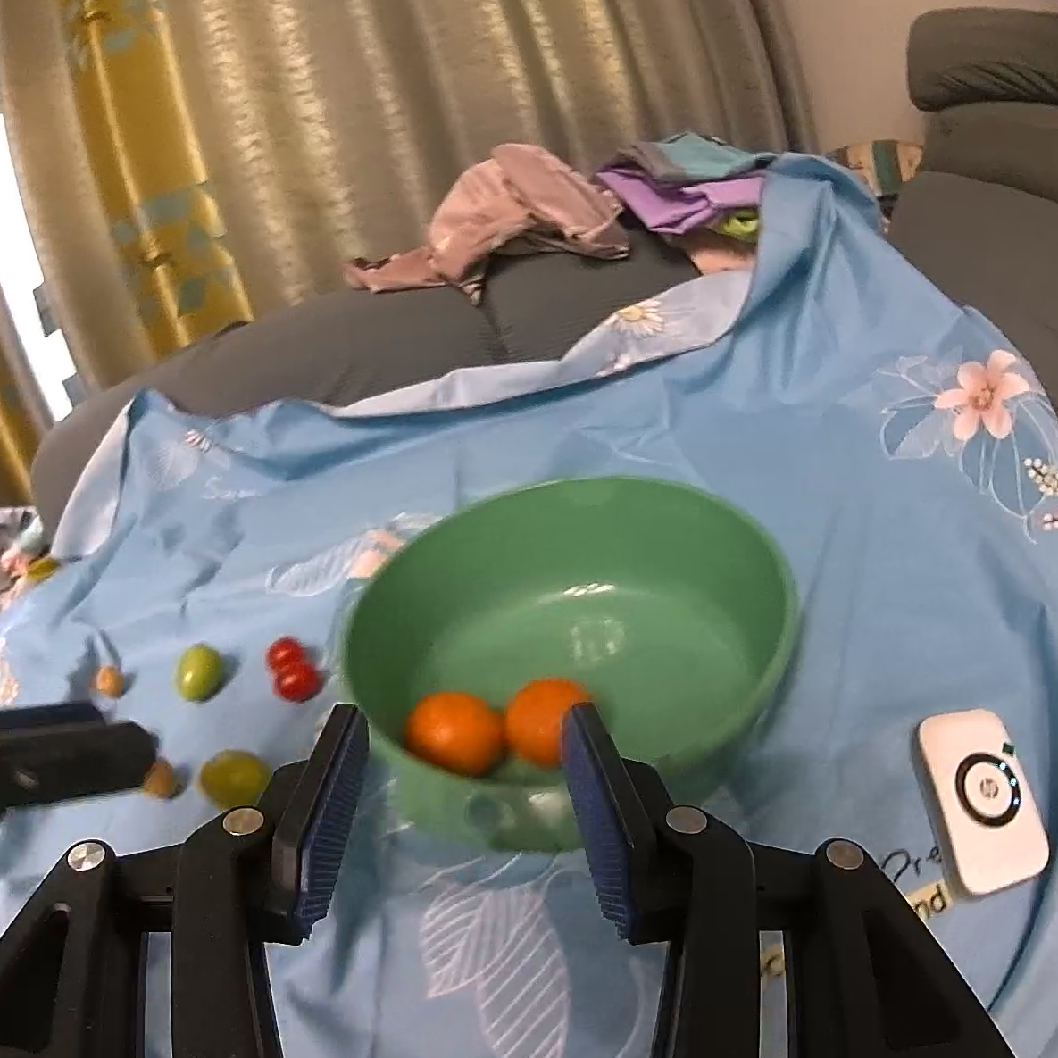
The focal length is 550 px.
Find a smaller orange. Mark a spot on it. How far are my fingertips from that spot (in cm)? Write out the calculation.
Where the fingertips would meet: pixel (474, 727), depth ≈ 12.9 cm
Smaller orange: pixel (450, 729), depth ≈ 24.1 cm
Ahead = object depth - fingertip depth = 24.1 - 12.9 = 11.2 cm
Right of the fingertips ≈ -1.0 cm
Down from the fingertips ≈ 3.3 cm
Straight-line distance = √(ahead² + right² + down²) = √(11.2² + (-1.0)² + 3.3²) = 11.7 cm
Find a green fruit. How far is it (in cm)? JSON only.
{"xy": [202, 670], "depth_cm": 35.5}
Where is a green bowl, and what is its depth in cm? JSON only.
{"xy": [648, 593], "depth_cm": 31.2}
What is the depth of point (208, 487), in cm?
65.9
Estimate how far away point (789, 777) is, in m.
0.208
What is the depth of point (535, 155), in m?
0.513
